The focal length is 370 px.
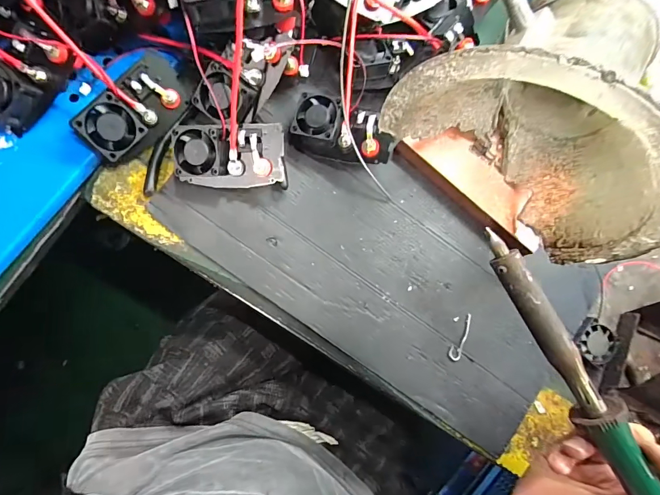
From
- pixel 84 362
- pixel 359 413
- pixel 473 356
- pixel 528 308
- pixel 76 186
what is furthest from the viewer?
pixel 84 362

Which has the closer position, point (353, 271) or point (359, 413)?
point (353, 271)

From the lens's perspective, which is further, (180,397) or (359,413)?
(359,413)

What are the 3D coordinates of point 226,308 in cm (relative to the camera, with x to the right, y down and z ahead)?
(-13.0, 7.7, 45.7)

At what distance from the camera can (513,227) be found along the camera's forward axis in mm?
381

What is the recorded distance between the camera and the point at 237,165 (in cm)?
32.9

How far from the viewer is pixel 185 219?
34.0 cm

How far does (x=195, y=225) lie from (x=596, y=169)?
351 millimetres

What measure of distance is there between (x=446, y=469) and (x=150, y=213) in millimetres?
870

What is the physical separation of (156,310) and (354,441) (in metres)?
0.90

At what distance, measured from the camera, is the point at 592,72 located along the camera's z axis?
0.20 meters

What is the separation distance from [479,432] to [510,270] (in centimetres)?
19.4

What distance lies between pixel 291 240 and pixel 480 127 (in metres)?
0.21

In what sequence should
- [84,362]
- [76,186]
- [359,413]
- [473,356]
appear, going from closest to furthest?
[76,186], [473,356], [359,413], [84,362]

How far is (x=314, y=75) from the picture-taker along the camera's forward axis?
386 millimetres

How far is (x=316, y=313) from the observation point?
0.35 meters

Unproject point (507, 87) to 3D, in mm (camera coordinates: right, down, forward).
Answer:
(164, -149, 365)

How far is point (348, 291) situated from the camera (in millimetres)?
358

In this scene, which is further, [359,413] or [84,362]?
[84,362]

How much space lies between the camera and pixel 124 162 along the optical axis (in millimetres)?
340

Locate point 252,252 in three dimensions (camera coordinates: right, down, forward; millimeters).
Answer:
(-74, 5, 348)

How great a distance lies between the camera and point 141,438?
370mm

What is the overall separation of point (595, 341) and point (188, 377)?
42.2 cm
